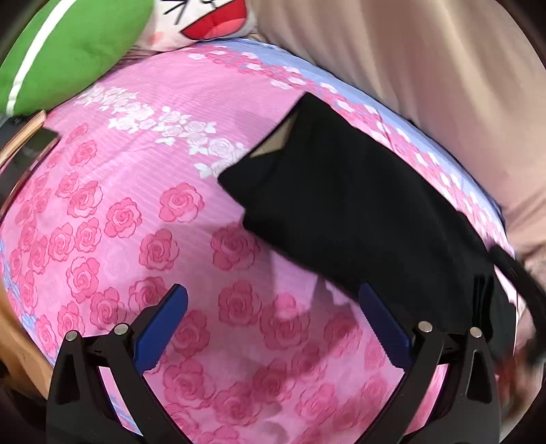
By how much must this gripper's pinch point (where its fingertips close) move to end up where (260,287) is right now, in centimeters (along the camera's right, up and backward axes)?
(-0.8, -1.3, -1.9)

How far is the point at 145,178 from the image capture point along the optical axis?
0.165 metres

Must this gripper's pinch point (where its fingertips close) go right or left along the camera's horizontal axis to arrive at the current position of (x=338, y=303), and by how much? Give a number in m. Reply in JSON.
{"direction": "right", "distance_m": 0.056}

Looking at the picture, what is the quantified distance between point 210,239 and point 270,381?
0.379ft

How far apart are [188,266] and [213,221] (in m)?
0.042

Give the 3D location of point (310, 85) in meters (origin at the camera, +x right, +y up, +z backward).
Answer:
(0.080, 0.280, -0.360)

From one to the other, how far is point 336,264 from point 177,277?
0.416 ft

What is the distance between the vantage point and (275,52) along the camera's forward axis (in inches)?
16.55

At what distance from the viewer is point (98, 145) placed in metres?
0.164

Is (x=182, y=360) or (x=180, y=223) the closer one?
(x=182, y=360)

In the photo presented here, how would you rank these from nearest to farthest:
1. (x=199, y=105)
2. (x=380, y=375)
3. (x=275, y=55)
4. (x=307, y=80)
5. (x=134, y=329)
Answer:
1. (x=134, y=329)
2. (x=380, y=375)
3. (x=199, y=105)
4. (x=307, y=80)
5. (x=275, y=55)

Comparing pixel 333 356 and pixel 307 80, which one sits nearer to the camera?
pixel 333 356

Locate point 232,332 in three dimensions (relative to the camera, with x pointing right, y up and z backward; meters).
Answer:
(-0.027, -0.076, -0.129)

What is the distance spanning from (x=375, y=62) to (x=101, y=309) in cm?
61.2

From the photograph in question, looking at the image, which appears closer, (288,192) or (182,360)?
(182,360)

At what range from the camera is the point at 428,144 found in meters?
0.410

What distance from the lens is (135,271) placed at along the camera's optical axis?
127mm

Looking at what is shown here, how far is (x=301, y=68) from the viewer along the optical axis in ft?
1.320

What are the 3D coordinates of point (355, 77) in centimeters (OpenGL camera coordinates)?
(21.0, 36.3, -40.5)

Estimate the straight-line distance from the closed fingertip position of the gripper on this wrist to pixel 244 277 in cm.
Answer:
2.9

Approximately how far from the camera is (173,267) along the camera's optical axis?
13.9cm

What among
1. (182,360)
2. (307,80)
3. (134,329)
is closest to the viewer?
(134,329)

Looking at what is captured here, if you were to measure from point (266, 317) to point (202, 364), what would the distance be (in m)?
0.058

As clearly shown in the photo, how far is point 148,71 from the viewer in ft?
0.849

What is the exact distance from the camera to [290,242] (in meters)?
0.167

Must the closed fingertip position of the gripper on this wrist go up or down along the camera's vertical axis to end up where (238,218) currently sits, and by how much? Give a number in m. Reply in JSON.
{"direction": "up", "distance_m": 0.038}

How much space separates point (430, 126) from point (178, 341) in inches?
24.88
